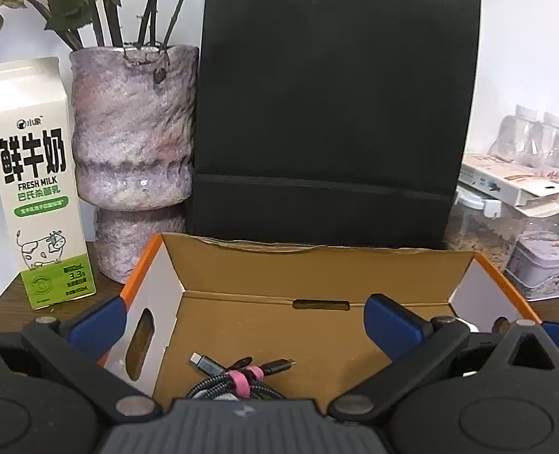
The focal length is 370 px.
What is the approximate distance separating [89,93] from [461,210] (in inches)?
14.70

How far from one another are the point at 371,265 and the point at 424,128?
140mm

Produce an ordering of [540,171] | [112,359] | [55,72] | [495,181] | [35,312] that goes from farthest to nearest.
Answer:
1. [540,171]
2. [495,181]
3. [35,312]
4. [55,72]
5. [112,359]

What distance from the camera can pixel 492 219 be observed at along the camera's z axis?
1.185 ft

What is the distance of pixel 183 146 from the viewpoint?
32.4cm

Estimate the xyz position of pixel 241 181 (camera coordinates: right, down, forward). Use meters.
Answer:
(-0.034, -0.041, 0.329)

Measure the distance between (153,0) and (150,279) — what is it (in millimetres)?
226

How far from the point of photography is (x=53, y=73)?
26.3cm

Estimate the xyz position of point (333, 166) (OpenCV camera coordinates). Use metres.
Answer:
(0.049, -0.054, 0.331)

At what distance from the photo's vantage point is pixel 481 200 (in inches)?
13.69

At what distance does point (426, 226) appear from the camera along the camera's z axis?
1.164 feet

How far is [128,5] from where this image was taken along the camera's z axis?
34.5 centimetres

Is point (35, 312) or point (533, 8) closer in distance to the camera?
point (35, 312)

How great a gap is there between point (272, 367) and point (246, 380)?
0.03 metres

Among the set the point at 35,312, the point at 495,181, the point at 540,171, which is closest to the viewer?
the point at 35,312

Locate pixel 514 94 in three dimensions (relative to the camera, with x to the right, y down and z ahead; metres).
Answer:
(0.332, -0.176, 0.420)

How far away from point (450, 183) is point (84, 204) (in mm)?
377

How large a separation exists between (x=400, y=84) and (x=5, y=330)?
428 millimetres

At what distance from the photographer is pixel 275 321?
1.134 ft

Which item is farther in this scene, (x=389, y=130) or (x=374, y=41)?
(x=389, y=130)

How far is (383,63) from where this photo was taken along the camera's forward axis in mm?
293

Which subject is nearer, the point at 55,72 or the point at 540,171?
the point at 55,72

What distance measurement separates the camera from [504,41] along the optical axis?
1.267 feet
